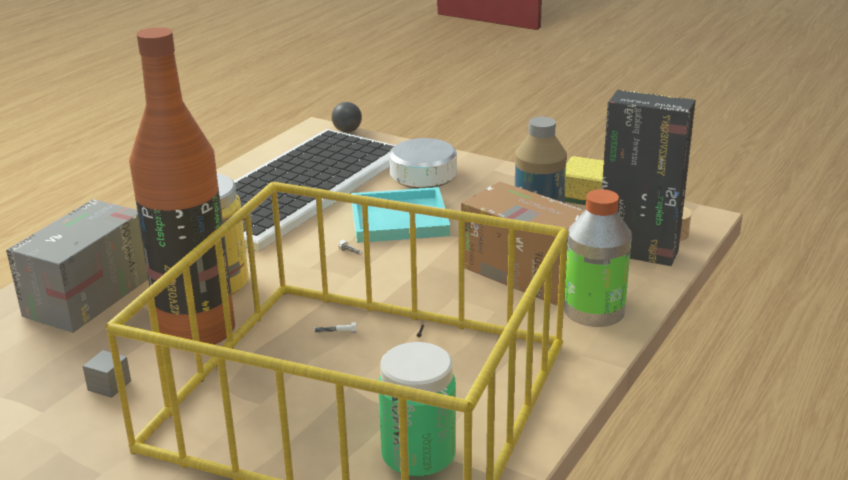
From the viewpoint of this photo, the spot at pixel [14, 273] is 104.5 centimeters away.
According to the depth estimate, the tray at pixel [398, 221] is 123.5 centimeters from the camera.
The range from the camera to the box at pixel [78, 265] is 103.1 centimeters.
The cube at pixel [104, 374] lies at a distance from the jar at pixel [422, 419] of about 30.8 centimeters.
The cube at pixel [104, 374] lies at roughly 94.0 centimeters from the camera.
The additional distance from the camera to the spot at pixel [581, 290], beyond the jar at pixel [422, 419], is 20.8 centimeters.
